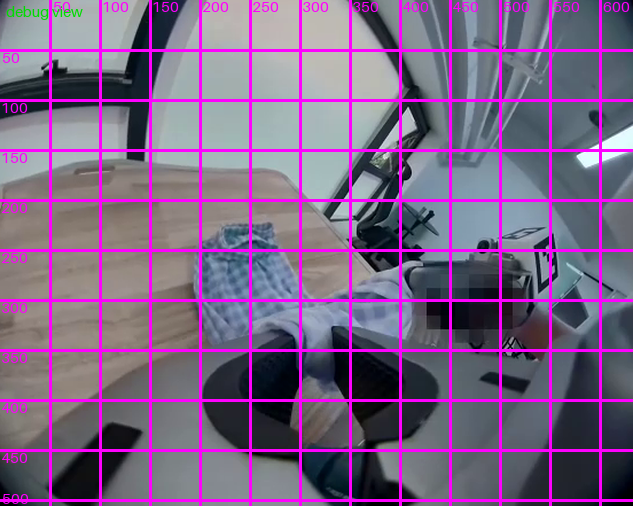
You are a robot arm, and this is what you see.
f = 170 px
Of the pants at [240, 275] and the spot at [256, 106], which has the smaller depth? That's the pants at [240, 275].
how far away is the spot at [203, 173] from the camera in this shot The camera is 443 mm from the spot at [203, 173].
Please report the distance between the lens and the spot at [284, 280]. The spot at [284, 280] sits about 323 mm away.
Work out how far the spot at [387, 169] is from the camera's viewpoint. I'd estimate 2165 mm.
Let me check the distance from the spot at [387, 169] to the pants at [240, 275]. Around 2505 mm.
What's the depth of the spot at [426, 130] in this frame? Close to 1702 mm.
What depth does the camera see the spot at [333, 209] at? I'd say 1919 mm.
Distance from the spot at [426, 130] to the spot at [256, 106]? Around 2170 mm.
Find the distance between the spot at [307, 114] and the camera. It's 900 mm away.
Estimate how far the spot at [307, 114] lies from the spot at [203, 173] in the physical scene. About 835 mm, straight-line.
